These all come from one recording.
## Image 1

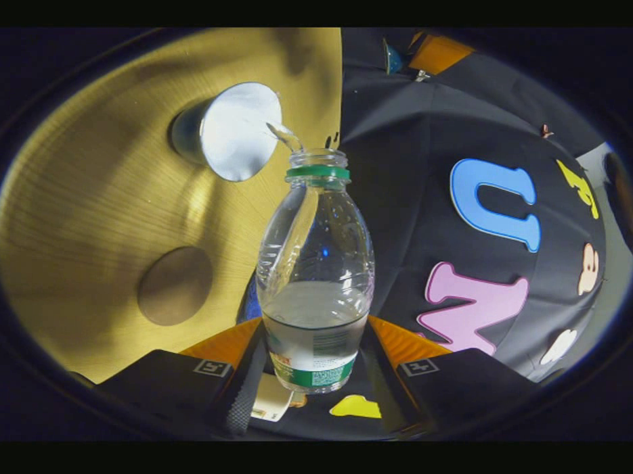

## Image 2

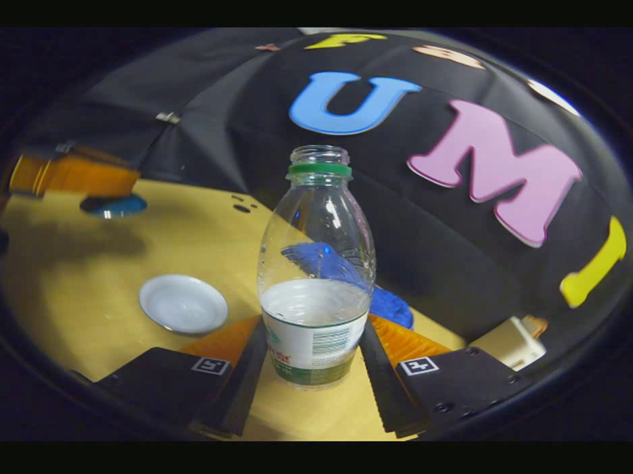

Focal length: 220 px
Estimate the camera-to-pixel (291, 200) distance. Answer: About 0.106 m
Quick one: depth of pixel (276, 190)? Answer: About 0.597 m
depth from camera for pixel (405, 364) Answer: About 0.071 m
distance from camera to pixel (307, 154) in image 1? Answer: About 0.104 m
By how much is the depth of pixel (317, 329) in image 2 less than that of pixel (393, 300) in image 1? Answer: 0.452 m
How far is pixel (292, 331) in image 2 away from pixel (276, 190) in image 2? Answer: About 0.548 m
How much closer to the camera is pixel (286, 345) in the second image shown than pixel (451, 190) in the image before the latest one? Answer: 0.382 m
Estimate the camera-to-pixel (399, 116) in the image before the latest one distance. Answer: About 0.479 m
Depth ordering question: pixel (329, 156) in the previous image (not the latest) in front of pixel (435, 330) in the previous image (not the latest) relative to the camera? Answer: Yes
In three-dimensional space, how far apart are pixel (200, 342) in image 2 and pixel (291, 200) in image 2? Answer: About 0.101 m
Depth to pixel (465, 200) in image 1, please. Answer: About 0.477 m
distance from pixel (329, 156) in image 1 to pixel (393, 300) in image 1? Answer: About 0.550 m
